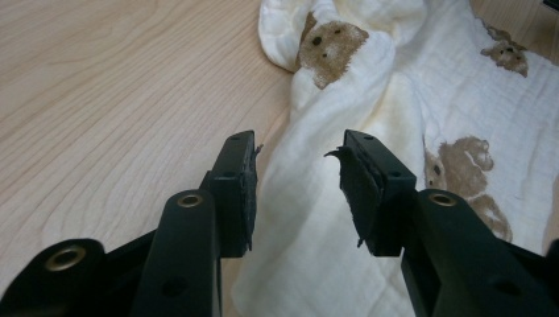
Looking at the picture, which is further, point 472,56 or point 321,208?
point 472,56

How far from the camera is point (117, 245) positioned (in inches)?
4.86

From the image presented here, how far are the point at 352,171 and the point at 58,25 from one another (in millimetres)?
189

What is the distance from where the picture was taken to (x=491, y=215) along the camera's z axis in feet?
0.526

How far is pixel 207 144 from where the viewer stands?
0.151 metres

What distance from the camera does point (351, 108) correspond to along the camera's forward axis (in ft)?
0.480

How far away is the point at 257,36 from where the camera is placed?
190 millimetres

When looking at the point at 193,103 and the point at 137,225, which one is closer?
the point at 137,225

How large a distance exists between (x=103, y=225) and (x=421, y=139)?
16.5 centimetres

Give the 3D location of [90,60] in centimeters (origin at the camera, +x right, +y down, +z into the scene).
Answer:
(-10.7, -5.6, 16.1)

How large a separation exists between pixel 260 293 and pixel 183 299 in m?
0.085

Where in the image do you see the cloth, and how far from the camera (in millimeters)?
[396, 85], 170 millimeters

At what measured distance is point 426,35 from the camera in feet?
0.720

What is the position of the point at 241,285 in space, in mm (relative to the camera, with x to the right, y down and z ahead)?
(-16, 56, 125)

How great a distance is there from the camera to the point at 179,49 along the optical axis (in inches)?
6.87

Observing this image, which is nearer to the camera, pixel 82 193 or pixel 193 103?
pixel 82 193

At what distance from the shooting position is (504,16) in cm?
24.8

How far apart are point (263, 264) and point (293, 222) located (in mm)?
24
